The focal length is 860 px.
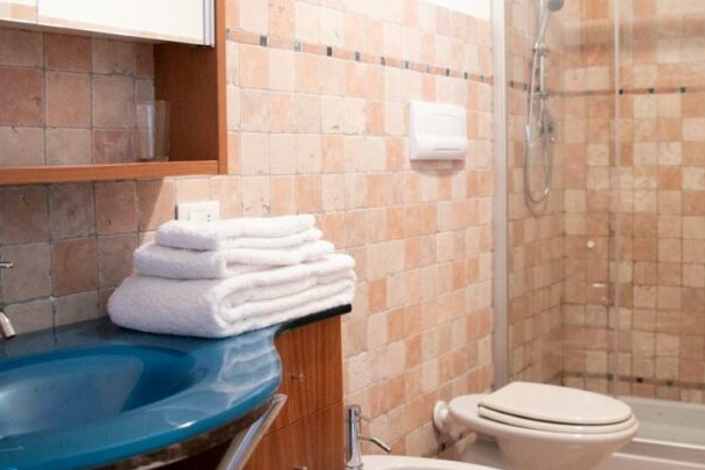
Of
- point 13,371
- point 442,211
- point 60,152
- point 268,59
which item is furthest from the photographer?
point 442,211

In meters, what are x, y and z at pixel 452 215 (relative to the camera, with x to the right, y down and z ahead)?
(0.32, -0.06, 2.72)

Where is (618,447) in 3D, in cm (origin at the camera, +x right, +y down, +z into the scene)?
(74, 59, 239)

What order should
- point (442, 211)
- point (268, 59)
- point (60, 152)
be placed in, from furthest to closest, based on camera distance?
point (442, 211), point (268, 59), point (60, 152)

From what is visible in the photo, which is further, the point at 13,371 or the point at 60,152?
the point at 60,152

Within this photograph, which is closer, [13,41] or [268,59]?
[13,41]

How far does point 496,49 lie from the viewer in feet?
9.75

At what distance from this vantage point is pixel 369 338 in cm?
233

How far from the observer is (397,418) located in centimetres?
246

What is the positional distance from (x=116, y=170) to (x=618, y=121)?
6.69ft

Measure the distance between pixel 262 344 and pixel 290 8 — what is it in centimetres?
91

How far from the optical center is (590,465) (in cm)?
244

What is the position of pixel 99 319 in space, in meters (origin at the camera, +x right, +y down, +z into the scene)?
(-0.45, 0.15, 1.56)

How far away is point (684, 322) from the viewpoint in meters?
2.92

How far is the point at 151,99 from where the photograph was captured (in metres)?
1.66

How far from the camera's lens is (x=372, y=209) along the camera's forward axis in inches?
91.0

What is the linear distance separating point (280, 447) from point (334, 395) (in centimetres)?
18

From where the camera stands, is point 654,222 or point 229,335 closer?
point 229,335

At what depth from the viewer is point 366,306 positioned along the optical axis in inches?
90.9

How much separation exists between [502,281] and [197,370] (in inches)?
75.6

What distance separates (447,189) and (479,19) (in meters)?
0.64

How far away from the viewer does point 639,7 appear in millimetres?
2840

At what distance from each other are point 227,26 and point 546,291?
1.73 metres
